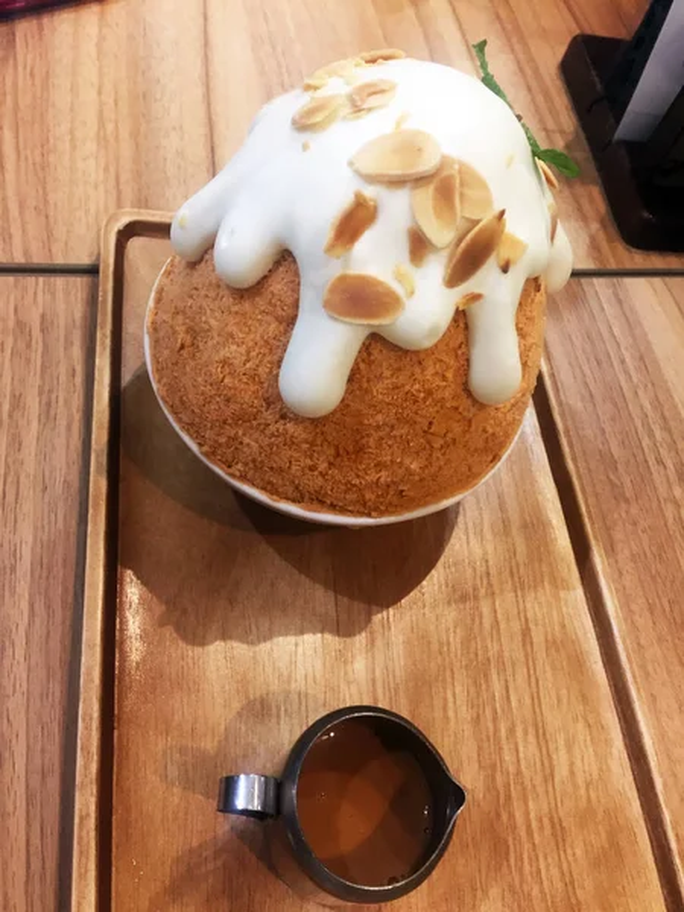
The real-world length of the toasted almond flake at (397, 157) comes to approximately 1.2 inches.
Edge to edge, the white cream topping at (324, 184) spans 5.2 inches.
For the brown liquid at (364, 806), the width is 1.8 inches.
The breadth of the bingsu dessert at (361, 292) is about 6.3 inches.
